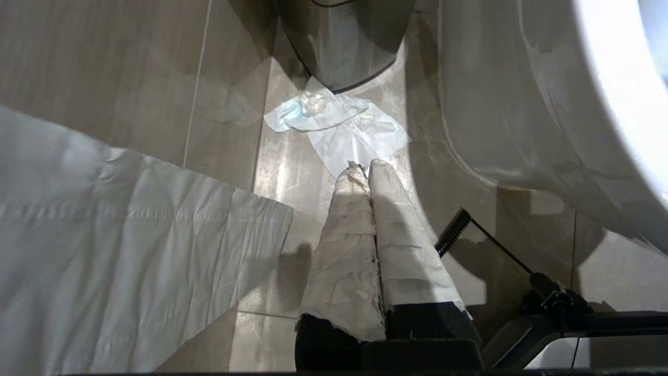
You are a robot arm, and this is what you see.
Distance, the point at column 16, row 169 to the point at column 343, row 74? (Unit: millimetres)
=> 572 millimetres.
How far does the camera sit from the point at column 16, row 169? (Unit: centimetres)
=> 8.6 centimetres.
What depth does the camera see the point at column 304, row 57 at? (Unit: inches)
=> 24.9 inches.
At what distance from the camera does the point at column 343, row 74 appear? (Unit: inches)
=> 24.0 inches.
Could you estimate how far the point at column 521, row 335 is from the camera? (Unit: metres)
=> 0.407 metres.
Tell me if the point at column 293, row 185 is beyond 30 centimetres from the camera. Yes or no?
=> Yes.
